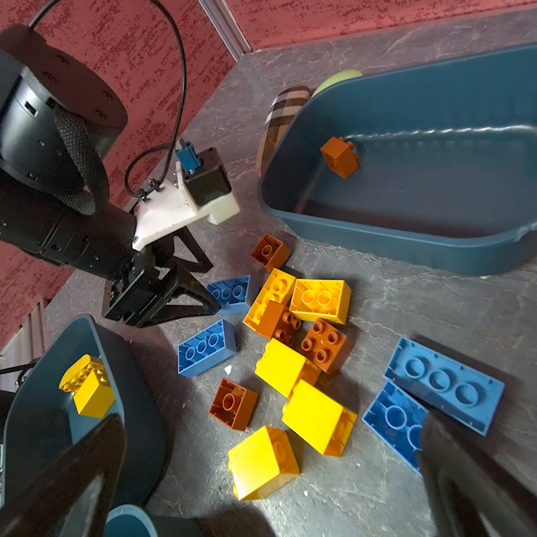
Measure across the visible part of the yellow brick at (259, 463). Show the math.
Real span: about 4.8 cm
Edge pixels: (232, 473), (293, 452)
Span in the image = sqrt((293 - 232)^2 + (473 - 452)^2) = 65 px
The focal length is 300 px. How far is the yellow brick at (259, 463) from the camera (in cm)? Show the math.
Distance from the camera = focal length * real span / span in the image = 300 * 4.8 / 65 = 22.2 cm
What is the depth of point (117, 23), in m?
0.603
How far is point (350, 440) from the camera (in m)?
0.221
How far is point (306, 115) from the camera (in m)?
0.341
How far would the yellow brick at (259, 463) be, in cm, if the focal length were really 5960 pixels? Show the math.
Distance from the camera = focal length * real span / span in the image = 5960 * 4.8 / 65 = 440.1 cm
